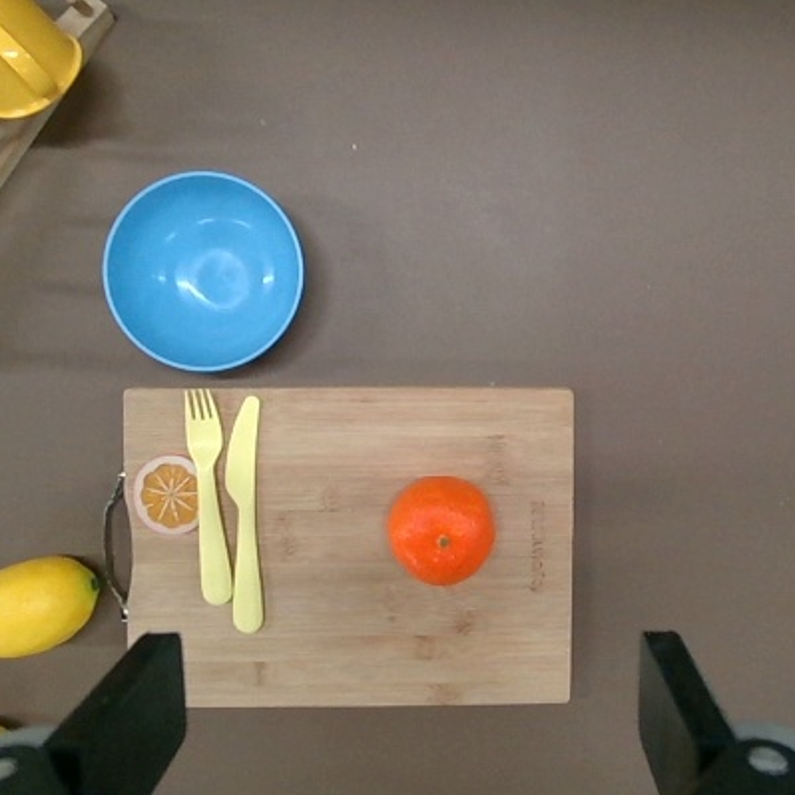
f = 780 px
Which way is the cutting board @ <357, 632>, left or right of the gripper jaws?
left
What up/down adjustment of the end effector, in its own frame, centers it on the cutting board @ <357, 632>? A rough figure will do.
down by 18 cm
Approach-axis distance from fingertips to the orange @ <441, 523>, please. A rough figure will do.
35 cm
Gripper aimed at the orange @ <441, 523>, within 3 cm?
no
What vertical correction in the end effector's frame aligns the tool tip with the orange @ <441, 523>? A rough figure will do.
down by 8 cm
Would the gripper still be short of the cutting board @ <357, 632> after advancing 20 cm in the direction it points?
yes
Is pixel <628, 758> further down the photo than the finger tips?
yes
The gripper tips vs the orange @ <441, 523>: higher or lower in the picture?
lower
